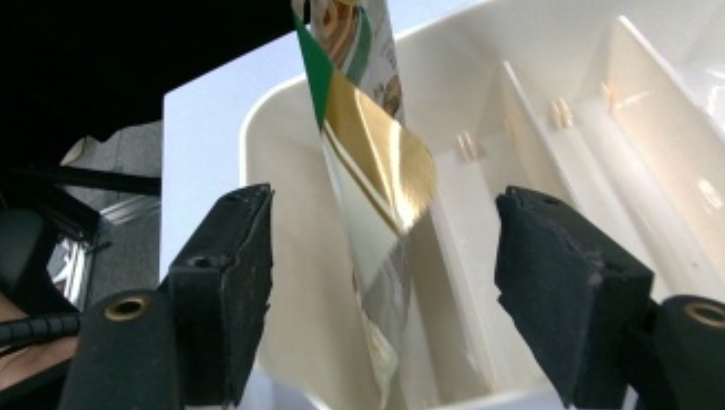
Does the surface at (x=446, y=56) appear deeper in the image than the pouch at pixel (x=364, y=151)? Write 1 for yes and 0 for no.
1

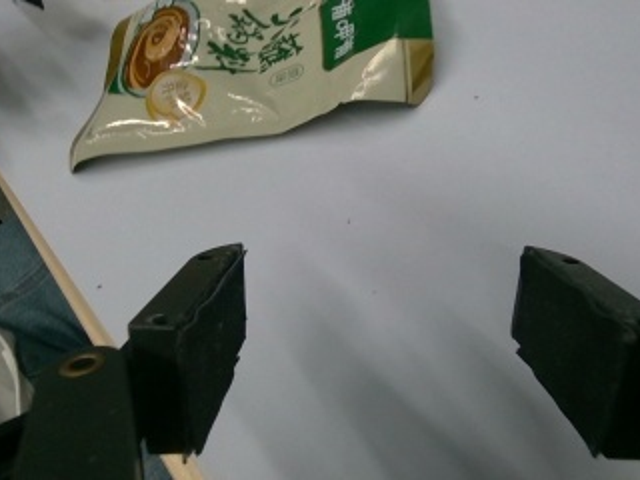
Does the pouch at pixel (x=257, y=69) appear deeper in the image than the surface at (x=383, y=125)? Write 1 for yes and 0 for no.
1

